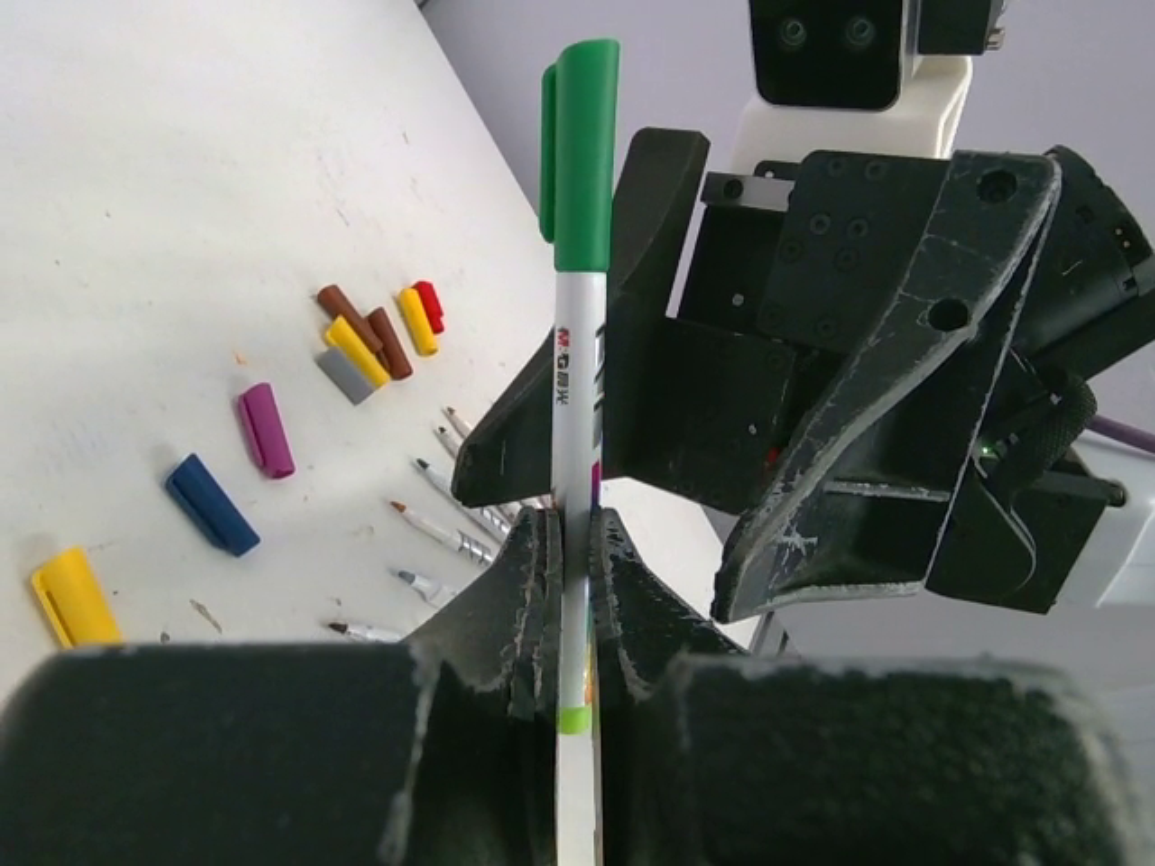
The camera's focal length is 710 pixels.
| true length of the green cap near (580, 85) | 3.8 cm |
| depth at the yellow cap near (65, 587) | 20.9 cm |
